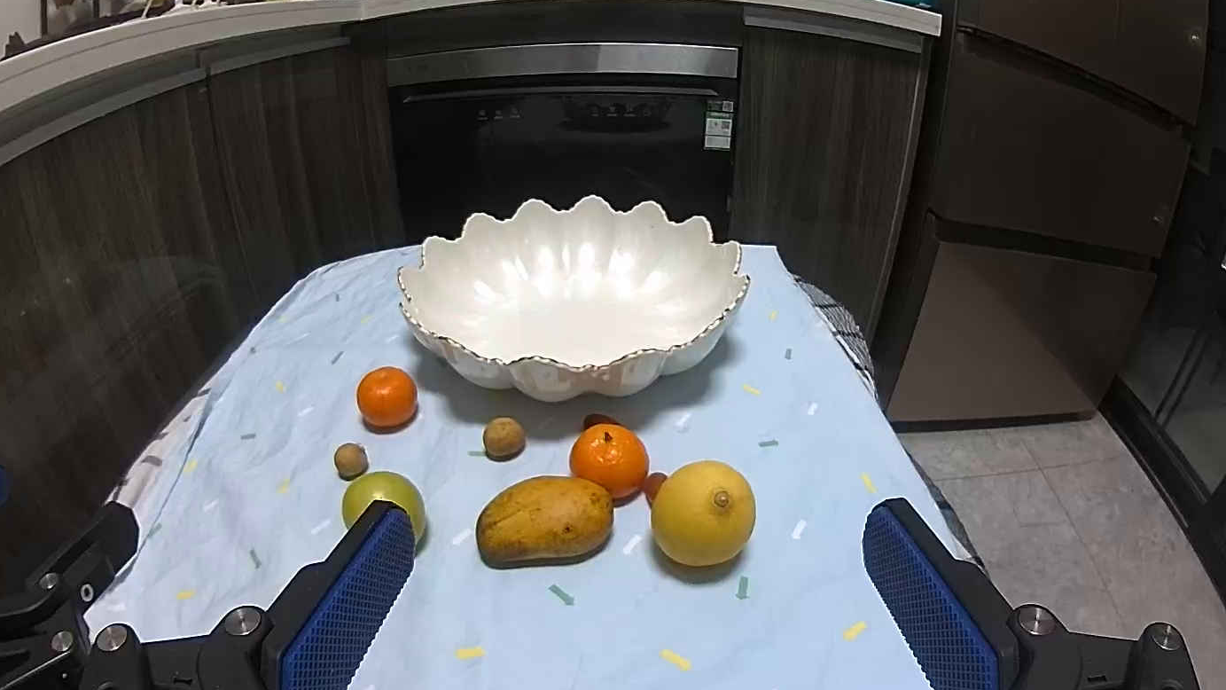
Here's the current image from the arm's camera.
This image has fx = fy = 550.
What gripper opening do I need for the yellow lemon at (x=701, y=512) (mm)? 52mm
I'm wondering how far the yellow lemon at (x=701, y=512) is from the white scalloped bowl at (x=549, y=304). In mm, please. 305mm
